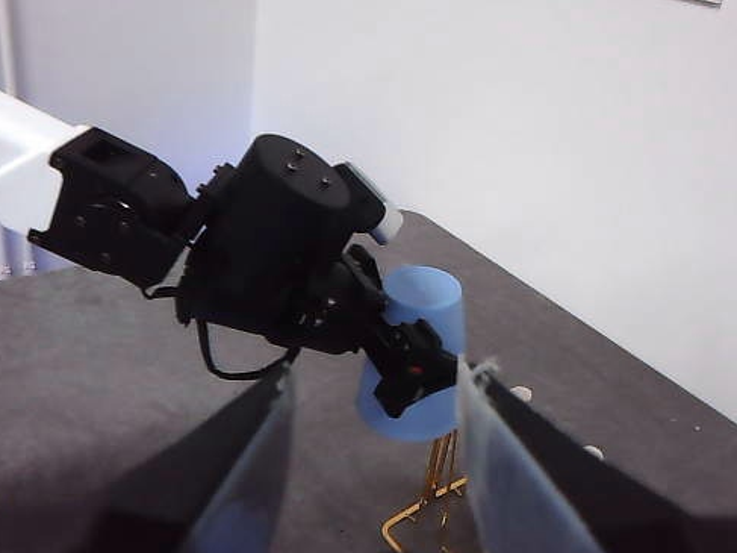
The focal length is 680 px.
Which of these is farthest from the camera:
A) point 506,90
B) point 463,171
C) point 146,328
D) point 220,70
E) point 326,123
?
point 220,70

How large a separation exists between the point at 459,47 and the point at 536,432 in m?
1.017

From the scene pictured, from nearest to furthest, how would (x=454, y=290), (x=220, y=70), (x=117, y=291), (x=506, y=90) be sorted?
(x=454, y=290), (x=117, y=291), (x=506, y=90), (x=220, y=70)

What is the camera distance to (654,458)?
76.9 cm

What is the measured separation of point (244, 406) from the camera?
4.27 inches

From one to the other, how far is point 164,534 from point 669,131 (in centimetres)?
85.9

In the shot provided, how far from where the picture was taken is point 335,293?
37.8 cm

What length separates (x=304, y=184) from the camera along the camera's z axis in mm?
341

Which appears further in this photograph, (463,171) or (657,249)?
(463,171)

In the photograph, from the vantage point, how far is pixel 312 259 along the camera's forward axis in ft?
1.177

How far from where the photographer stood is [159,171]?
36.8cm

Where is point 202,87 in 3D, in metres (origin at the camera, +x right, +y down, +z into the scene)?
(-0.353, -0.402, 1.446)

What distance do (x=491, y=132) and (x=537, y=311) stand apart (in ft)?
0.924

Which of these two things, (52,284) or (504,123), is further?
(504,123)

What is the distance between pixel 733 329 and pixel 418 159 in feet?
1.880

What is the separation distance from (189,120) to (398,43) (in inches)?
21.84

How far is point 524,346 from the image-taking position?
0.918m

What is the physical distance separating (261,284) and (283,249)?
25 mm

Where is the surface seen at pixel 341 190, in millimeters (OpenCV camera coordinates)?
(-14, -45, 356)

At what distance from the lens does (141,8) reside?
1.303 m

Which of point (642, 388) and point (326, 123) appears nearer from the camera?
point (642, 388)

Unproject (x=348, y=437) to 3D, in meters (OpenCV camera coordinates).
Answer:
(-0.021, 0.172, 0.740)

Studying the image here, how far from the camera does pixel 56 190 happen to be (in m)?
0.343
